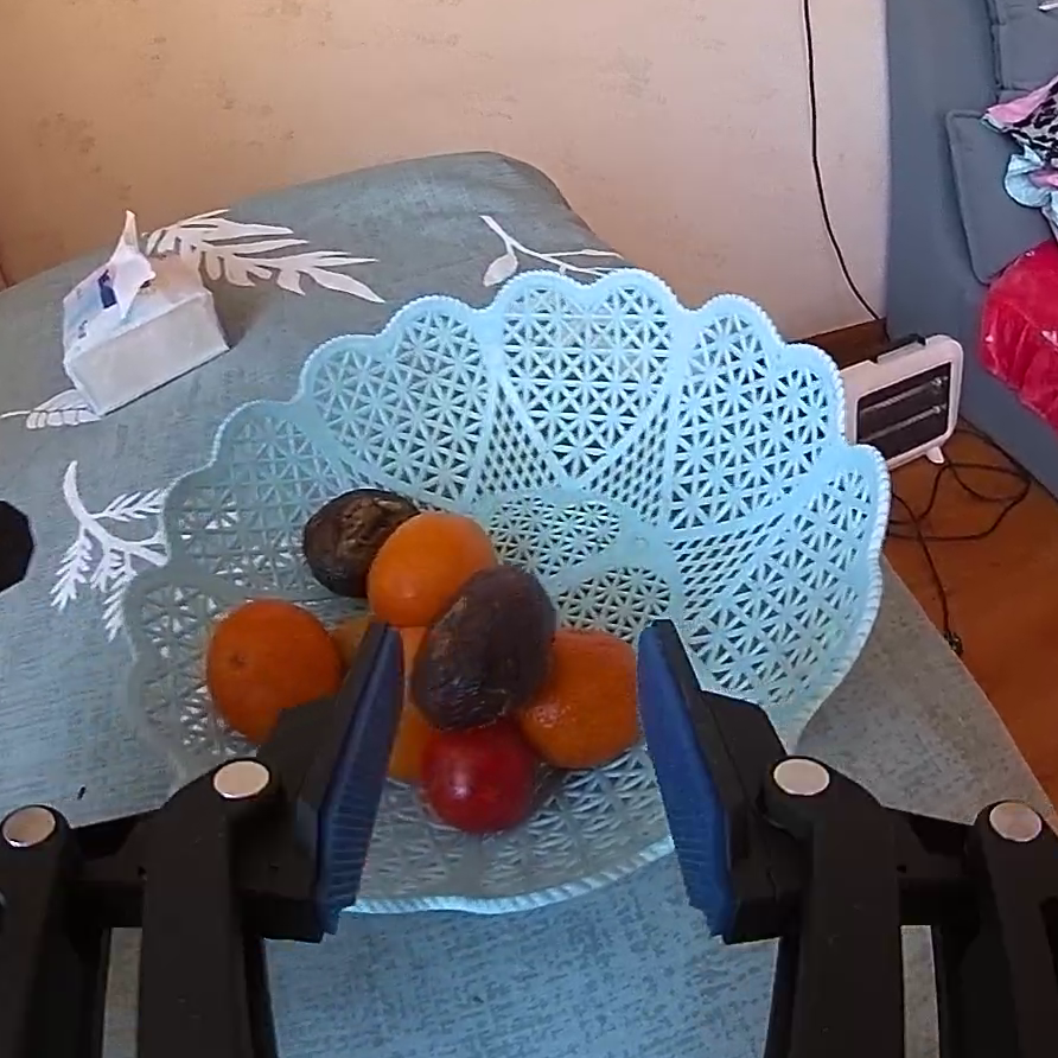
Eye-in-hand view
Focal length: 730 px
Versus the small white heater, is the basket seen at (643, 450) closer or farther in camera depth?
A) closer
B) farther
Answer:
A
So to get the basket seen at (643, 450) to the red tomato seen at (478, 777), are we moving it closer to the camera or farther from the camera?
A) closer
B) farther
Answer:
A
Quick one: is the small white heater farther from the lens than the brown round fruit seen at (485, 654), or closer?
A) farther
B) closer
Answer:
A
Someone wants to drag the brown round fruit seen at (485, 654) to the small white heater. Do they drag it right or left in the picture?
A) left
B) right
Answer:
B
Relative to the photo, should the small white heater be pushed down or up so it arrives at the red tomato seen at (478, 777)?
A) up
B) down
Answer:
B
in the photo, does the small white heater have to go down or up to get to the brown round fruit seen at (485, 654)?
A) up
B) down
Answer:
B
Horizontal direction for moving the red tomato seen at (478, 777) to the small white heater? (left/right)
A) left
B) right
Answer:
B
